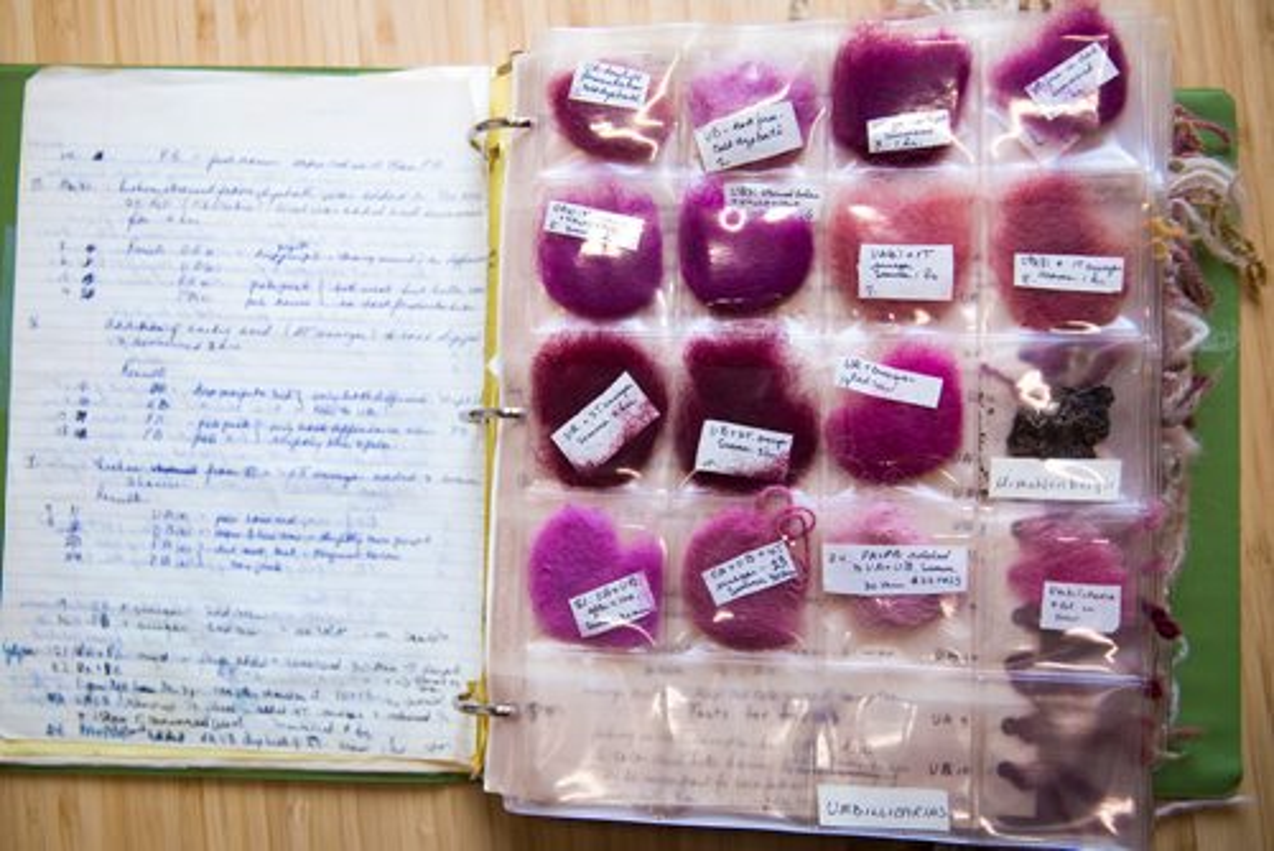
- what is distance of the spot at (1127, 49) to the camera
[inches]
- 19.8 in
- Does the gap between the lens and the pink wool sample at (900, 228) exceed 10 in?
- yes
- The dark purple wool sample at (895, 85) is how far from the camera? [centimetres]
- 50.6 cm
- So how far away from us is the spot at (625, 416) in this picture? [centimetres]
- 51.0 cm
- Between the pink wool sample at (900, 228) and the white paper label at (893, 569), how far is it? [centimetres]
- 12.3 cm
